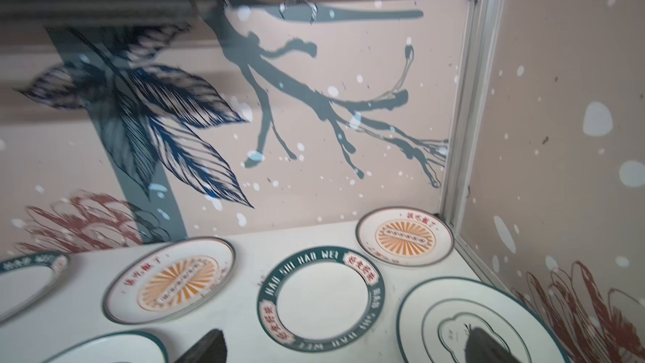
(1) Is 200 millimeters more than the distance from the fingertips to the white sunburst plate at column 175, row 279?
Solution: No
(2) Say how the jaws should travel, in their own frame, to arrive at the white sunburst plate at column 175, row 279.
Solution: Left 276 millimeters, then down 198 millimeters, then forward 242 millimeters
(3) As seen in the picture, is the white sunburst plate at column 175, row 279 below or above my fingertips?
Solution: Above
